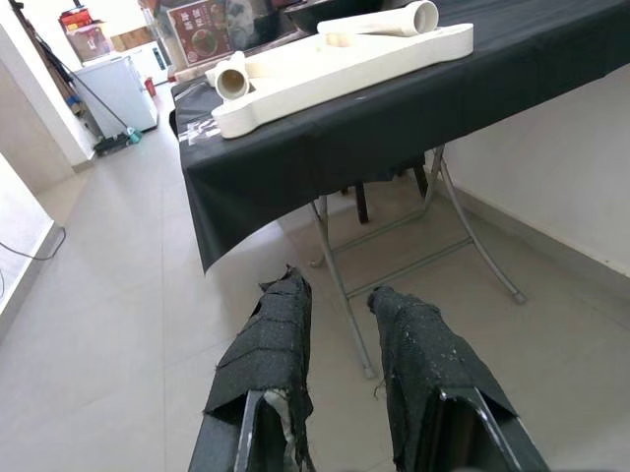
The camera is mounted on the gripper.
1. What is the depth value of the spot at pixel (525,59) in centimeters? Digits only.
56.4
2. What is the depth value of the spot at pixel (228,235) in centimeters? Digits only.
51.6
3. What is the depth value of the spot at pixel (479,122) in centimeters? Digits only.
57.8
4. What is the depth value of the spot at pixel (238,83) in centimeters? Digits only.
60.3
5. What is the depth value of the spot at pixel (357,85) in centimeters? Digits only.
56.8
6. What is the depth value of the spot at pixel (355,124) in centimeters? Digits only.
52.1
